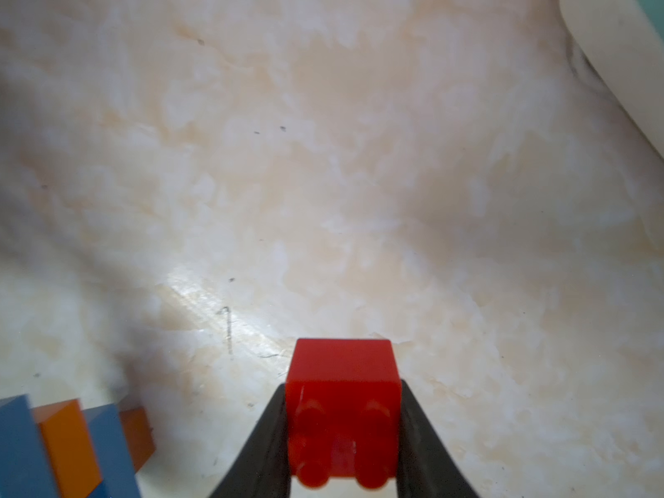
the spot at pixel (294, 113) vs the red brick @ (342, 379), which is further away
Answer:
spot at pixel (294, 113)
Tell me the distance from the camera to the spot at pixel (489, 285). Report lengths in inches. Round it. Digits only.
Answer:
7
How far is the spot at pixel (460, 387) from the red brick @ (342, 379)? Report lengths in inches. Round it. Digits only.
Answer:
6
